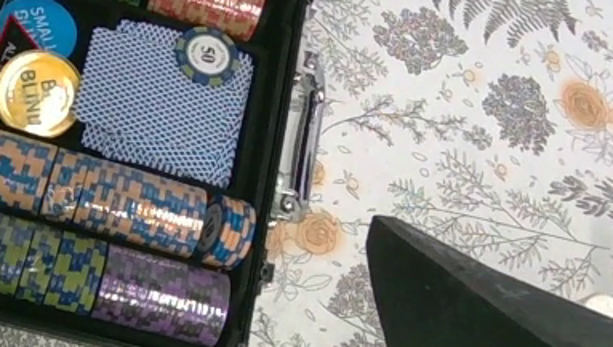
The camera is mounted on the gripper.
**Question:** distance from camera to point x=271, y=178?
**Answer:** It's 40 centimeters away.

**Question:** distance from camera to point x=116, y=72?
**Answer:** It's 39 centimeters away.

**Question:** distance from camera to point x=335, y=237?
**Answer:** It's 45 centimeters away.

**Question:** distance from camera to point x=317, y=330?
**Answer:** It's 42 centimeters away.

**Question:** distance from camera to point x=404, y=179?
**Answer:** It's 48 centimeters away.

